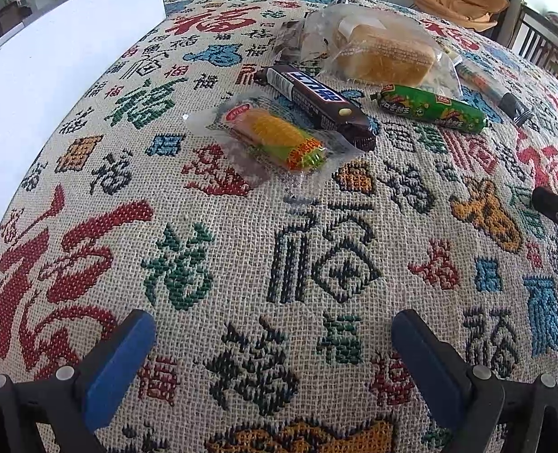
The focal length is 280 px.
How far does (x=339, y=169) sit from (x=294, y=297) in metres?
0.077

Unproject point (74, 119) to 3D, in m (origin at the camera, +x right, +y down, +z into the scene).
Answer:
(-0.176, -0.094, 0.182)

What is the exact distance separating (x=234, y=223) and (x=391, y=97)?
13.7 cm

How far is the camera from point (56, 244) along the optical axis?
0.122 m

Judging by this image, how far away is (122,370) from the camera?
72 mm

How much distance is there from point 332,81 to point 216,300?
18.6cm

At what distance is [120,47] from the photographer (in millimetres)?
233

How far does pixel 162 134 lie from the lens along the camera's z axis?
165 millimetres

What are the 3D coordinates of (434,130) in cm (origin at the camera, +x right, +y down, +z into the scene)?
(11.5, -7.1, 17.6)

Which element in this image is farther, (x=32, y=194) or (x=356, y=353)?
(x=32, y=194)

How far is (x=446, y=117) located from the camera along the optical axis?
167 mm

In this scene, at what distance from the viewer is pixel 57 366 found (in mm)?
90

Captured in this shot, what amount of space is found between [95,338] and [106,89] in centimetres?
22.4

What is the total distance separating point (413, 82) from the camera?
191 mm

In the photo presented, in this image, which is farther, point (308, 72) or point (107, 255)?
point (308, 72)

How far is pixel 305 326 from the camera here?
0.108 metres

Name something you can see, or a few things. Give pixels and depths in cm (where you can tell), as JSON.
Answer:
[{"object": "green sausage stick", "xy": [434, 108], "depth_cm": 16.5}, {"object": "bagged bread loaf", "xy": [381, 51], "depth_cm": 17.0}, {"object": "dark chocolate bar", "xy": [320, 101], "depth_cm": 15.4}, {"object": "white open box", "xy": [18, 110]}, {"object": "patterned tablecloth", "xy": [313, 247], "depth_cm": 12.7}]

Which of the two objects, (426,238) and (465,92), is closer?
(426,238)
